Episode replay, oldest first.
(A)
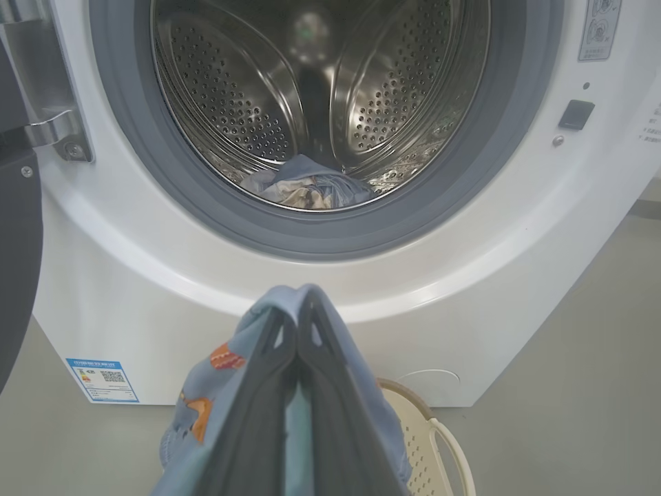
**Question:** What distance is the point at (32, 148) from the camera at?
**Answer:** 186 millimeters.

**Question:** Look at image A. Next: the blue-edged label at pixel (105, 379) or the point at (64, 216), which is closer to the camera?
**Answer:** The point at (64, 216).

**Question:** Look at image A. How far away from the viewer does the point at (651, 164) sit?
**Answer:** 278 millimeters.

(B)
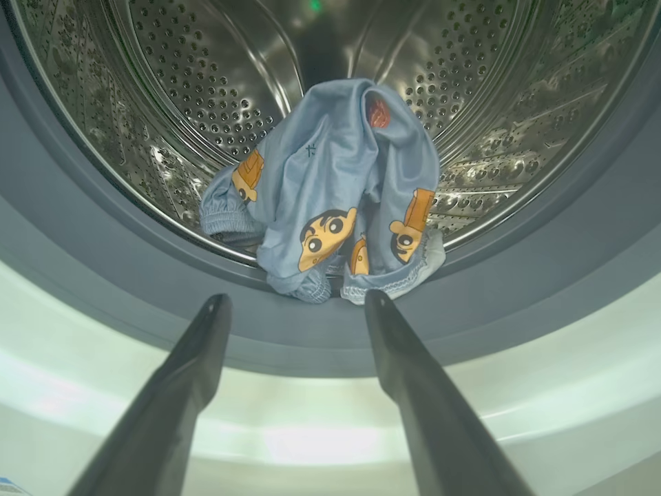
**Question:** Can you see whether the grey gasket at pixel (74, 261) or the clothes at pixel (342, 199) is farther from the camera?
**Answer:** The clothes.

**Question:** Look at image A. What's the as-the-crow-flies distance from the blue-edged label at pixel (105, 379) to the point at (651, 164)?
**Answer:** 597 millimeters.

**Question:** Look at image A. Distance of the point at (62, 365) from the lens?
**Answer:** 469 millimeters.

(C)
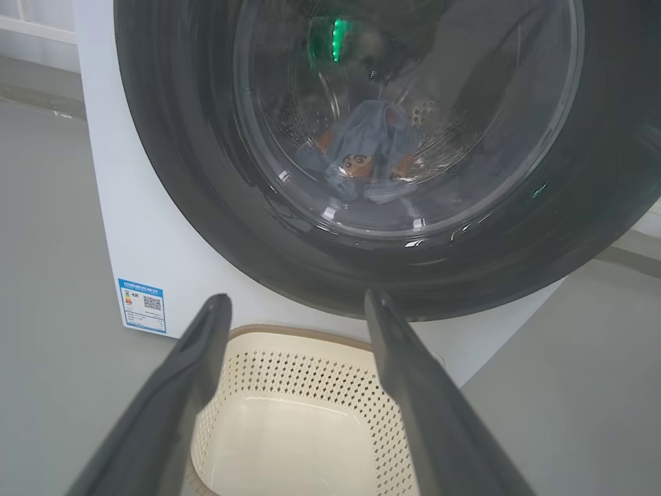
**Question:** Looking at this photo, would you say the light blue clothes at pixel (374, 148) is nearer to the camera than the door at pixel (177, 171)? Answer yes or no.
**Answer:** No.

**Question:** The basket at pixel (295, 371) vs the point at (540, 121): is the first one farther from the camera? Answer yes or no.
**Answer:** Yes.

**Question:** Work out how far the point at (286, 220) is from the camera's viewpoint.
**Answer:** 347 millimeters.

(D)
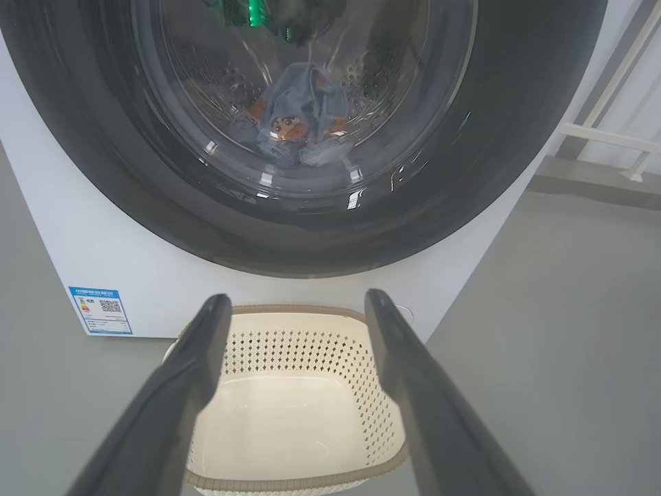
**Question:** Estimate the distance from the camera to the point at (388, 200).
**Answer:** 354 millimeters.

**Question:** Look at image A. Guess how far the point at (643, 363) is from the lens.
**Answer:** 620 millimeters.

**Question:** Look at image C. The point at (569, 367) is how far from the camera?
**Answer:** 701 millimeters.

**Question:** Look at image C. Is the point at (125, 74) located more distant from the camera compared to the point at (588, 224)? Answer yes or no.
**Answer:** No.

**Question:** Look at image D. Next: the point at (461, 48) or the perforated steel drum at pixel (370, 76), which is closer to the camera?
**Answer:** The point at (461, 48).

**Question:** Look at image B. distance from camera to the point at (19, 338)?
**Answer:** 136 millimeters.

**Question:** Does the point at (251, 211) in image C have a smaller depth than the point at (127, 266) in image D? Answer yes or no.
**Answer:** Yes.

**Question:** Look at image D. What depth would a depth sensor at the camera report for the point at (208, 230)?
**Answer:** 335 millimeters.

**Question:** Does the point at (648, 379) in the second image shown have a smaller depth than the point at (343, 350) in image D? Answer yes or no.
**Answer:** Yes.

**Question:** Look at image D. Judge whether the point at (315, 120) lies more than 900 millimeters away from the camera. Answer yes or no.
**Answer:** No.

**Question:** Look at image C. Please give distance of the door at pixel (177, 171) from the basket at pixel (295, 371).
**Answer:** 328 millimeters.

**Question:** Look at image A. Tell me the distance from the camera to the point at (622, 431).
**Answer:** 514 millimeters.

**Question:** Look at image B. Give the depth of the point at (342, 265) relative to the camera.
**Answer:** 192 millimeters.

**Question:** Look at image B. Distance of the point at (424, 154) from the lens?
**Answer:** 178 millimeters.

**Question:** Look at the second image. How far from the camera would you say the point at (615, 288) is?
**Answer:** 142 millimeters.

